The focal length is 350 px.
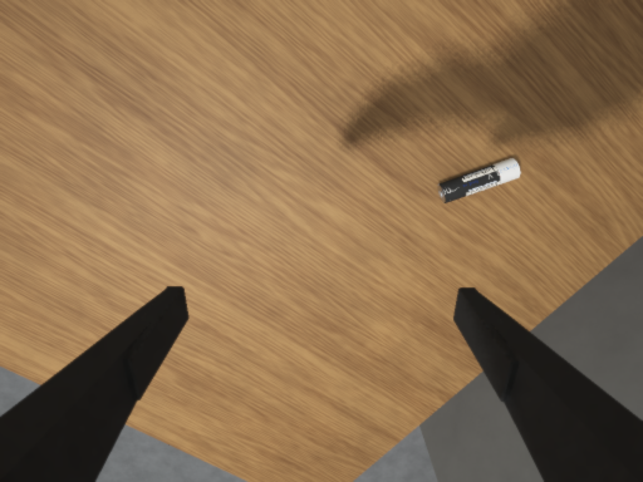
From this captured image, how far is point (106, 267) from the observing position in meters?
0.339

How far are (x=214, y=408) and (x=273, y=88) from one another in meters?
0.354

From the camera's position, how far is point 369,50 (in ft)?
0.902

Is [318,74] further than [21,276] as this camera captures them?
No

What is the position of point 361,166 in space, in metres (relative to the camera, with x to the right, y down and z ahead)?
(0.035, -0.066, 0.309)

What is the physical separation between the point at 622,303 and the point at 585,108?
0.536 m

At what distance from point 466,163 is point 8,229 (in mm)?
420

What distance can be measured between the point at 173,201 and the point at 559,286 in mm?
388

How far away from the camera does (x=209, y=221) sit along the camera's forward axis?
32.4 centimetres

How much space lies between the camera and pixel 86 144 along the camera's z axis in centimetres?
29.6

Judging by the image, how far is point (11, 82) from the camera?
0.909ft

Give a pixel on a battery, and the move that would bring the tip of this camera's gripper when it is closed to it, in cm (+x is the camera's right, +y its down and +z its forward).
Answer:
[479,180], offset (13.4, -7.5, 16.6)

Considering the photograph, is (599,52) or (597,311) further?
(597,311)

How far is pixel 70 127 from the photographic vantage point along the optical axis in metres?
0.291

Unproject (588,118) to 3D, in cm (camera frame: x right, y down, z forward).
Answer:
(22.7, -10.4, 29.8)

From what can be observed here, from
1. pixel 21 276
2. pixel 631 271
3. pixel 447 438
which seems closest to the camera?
pixel 21 276

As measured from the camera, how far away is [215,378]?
0.394m

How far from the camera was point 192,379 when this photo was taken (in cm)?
39.4
